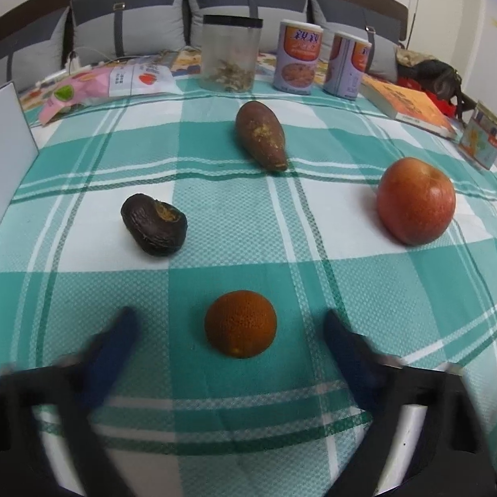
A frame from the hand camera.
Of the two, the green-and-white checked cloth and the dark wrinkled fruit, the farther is the green-and-white checked cloth.
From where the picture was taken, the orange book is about 324 millimetres away.
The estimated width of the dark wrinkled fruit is 38 millimetres.
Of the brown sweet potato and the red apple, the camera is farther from the brown sweet potato.
